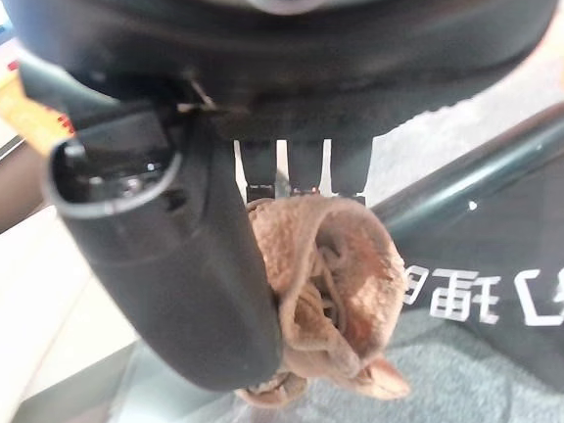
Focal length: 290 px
Is the spot at pixel (446, 136) at less than 0.15 m from the camera? Yes or no?
Answer: no
Depth-wise, which is further back, the spot at pixel (210, 311) or the spot at pixel (540, 361)? Answer in a sentence.
Answer: Of the spot at pixel (210, 311) and the spot at pixel (540, 361), the one with the larger depth is the spot at pixel (540, 361).
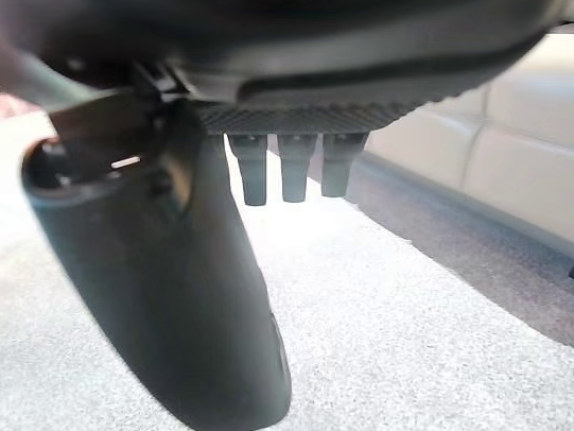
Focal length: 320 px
Is the spot at pixel (308, 343) at less than 0.4 m from the camera? Yes or no?
Answer: no
Depth-wise, which is further back, the spot at pixel (561, 313) or the spot at pixel (255, 373)? Answer in a sentence.
Answer: Of the spot at pixel (561, 313) and the spot at pixel (255, 373), the one with the larger depth is the spot at pixel (561, 313).
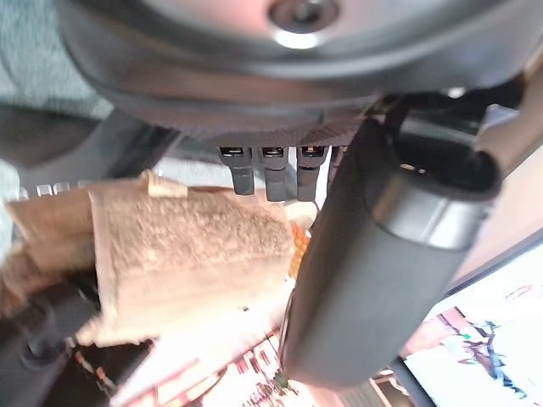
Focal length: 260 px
Is the spot at pixel (405, 275) at less than 0.03 m from the camera? Yes or no?
Answer: no
Depth-wise, which is further back, the spot at pixel (374, 253) or the spot at pixel (49, 320)? Answer in a sentence.
Answer: Of the spot at pixel (374, 253) and the spot at pixel (49, 320), the one with the larger depth is the spot at pixel (49, 320).
